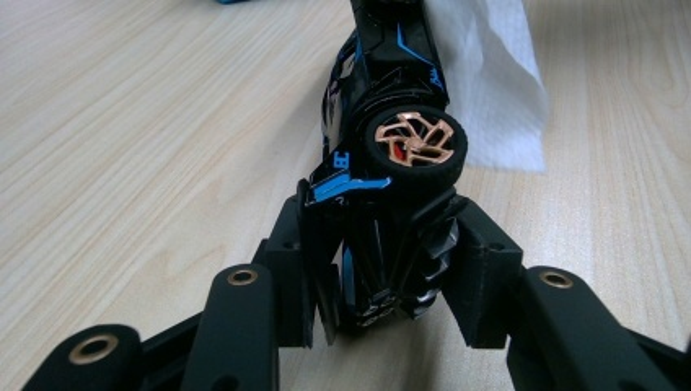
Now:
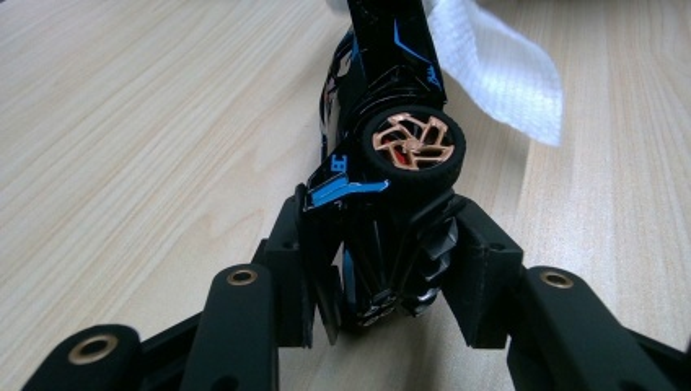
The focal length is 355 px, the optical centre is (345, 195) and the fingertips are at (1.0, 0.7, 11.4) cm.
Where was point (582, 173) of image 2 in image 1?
[561, 207]
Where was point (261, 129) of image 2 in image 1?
[228, 156]
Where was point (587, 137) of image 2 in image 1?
[566, 169]
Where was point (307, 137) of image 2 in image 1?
[275, 168]
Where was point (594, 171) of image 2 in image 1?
[572, 206]
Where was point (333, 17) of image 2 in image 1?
[312, 34]
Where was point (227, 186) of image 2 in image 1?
[188, 218]
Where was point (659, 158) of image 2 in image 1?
[638, 193]
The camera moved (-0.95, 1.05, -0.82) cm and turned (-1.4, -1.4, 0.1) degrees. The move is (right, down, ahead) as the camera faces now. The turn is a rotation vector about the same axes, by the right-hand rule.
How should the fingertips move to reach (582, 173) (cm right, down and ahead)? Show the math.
In image 1: (561, 207)
Lens distortion: small
Without the rotation = (561, 207) rotated by (1.4, 1.4, -0.1) degrees = (573, 198)
Parallax in y = 198 − 173 = 25 px
Pixels from centre = 198 − 195 = 3 px
Depth = (focal length × move down − pixels from centre × move ahead) / parallax = (355 × 1.05 − 3 × (-0.82)) / 25 = (372.75 − (-2.46)) / 25 = 375.21 / 25 = 15.0 cm
Right of the camera = (x − centre x) × depth / focal length = (582 − 345) × 15.0 / 355 = 10.0 cm
Down from the camera = (y − centre y) × depth / focal length = (173 − 195) × 15.0 / 355 = -0.9 cm
Offset = (right, down, depth) − fingertips = (10.0, -0.9, 15.0) − (1.0, 0.7, 11.4) = (9.0, -1.6, 3.6) cm
If I closed now, would that point be between the fingertips? no
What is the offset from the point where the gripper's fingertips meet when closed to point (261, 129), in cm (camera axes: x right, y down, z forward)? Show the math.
In image 1: (228, 156)
Lens distortion: small
Without the rotation = (228, 156) rotated by (1.4, 1.4, -0.1) degrees = (237, 148)
Parallax in x = 237 − 261 = -24 px
Pixels from centre = 237 − 345 = -108 px
Depth = (focal length × move right − pixels from centre × move ahead) / parallax = (355 × (-0.95) − (-108) × (-0.82)) / (-24) = (-337.25 − 88.56) / (-24) = -425.81 / (-24) = 17.7 cm
Right of the camera = (x − centre x) × depth / focal length = (261 − 345) × 17.7 / 355 = -4.2 cm
Down from the camera = (y − centre y) × depth / focal length = (129 − 195) × 17.7 / 355 = -3.3 cm
Offset = (right, down, depth) − fingertips = (-4.2, -3.3, 17.7) − (1.0, 0.7, 11.4) = (-5.2, -4.0, 6.3) cm
If I closed now, would that point be between the fingertips? no
